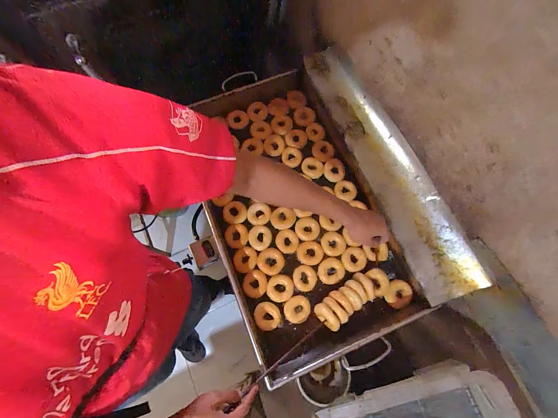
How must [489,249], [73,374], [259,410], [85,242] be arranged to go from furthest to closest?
[259,410] > [489,249] > [73,374] > [85,242]

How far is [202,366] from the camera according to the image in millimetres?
1312

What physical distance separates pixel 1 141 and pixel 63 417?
1.115ft

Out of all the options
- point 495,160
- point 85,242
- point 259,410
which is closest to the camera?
point 85,242

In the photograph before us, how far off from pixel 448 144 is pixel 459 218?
19.3 centimetres

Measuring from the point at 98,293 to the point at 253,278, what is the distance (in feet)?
1.62

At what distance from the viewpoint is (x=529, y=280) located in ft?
1.65

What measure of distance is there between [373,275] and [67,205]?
69.4 centimetres

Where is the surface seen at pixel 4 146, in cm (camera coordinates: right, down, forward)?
(-18.2, -4.1, 16.2)

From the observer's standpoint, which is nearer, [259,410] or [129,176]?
[129,176]

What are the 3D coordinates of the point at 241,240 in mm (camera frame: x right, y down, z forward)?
(-112, 94, 737)

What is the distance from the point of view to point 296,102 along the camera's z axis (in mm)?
824

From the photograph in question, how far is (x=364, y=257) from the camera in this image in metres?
0.73

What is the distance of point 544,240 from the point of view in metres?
0.44

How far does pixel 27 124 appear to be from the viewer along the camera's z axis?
16.8 cm

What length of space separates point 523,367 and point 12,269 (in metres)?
0.94

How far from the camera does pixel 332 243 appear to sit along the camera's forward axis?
0.75m

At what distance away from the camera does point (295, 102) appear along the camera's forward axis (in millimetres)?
825

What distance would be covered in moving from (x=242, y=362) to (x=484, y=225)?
1.30 metres

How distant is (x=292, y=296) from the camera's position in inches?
27.58

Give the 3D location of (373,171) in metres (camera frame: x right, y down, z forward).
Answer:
(0.280, -0.112, 0.723)

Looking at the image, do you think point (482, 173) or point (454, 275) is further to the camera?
point (454, 275)

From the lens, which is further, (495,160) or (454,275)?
(454,275)
